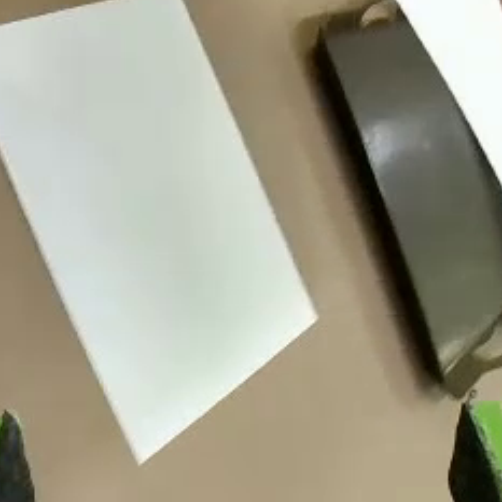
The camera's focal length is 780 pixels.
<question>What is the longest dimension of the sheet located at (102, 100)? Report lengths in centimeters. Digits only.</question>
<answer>29.5</answer>
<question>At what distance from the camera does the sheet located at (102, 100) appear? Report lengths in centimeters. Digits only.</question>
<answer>53.2</answer>
